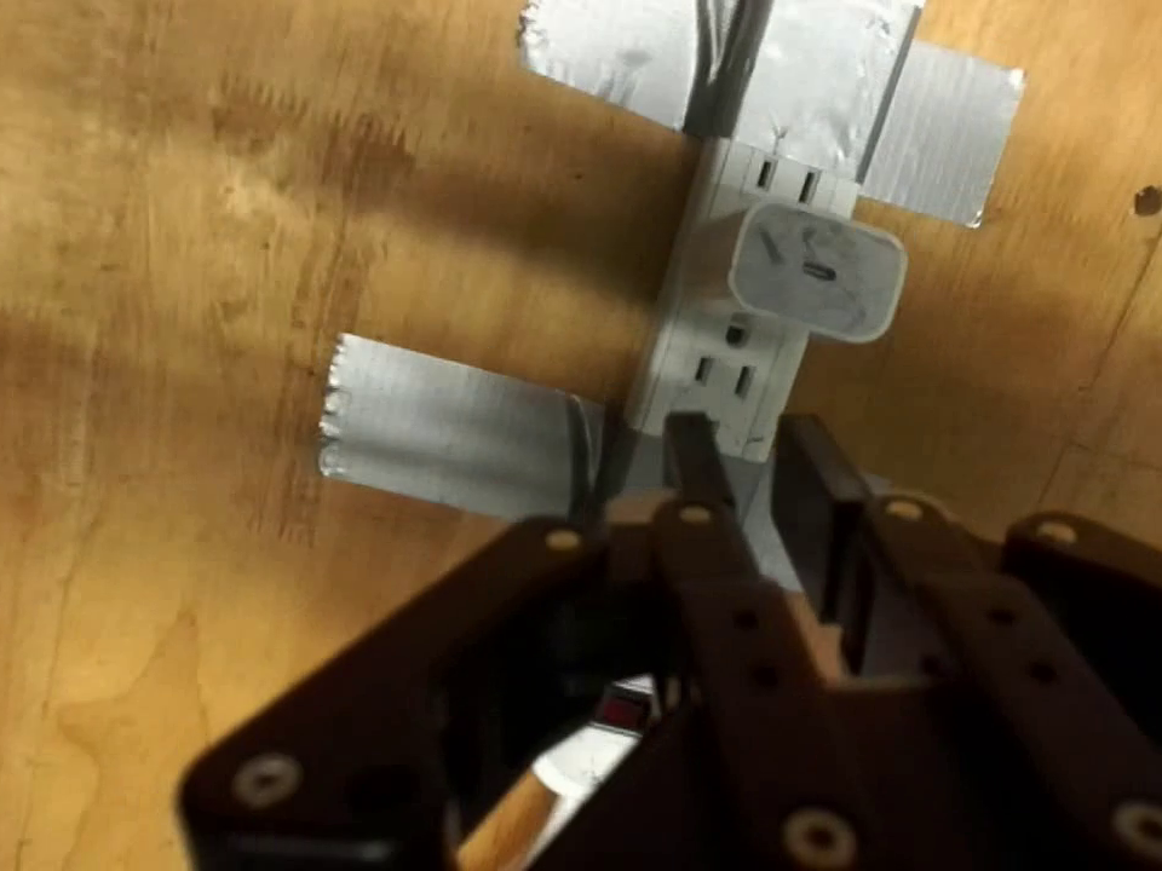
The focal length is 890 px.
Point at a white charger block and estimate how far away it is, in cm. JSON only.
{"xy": [783, 258], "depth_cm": 20.8}
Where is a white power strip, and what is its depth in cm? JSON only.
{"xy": [725, 358], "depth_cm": 25.9}
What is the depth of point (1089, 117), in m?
0.278
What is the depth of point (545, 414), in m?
0.287
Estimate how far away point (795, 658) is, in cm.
9.2
